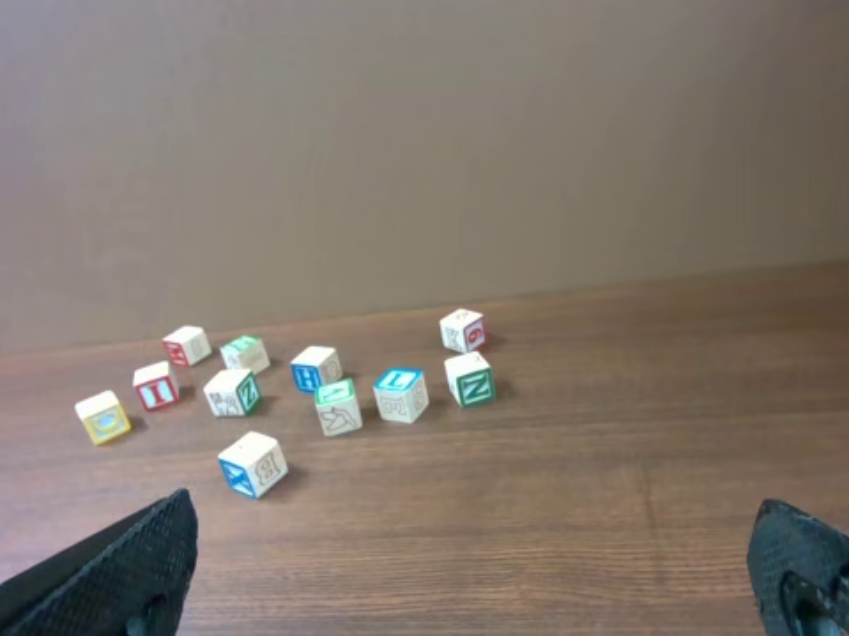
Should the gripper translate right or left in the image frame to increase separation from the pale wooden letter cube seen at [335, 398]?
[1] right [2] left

[1] right

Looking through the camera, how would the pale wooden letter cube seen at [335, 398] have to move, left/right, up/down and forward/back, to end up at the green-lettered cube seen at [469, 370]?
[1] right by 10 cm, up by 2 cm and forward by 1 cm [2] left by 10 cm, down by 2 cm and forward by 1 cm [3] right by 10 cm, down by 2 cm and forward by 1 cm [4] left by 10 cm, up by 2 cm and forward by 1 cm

[1] right by 10 cm, up by 2 cm and forward by 1 cm

